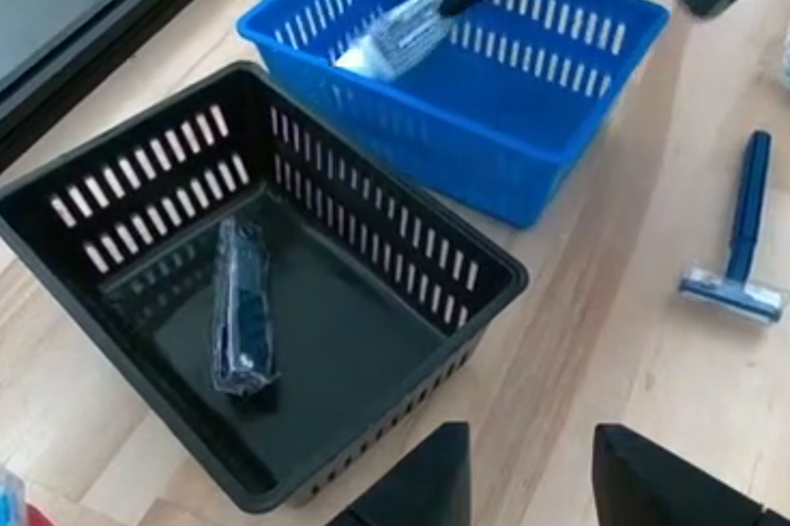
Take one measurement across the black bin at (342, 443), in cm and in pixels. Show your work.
True span ≈ 11.1 cm
Edges: (121, 372), (365, 159)
Span in the image = √((365 - 121)² + (372 - 159)²) = 324 px
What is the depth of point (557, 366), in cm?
27.1
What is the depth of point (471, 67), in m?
0.360
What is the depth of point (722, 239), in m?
0.309
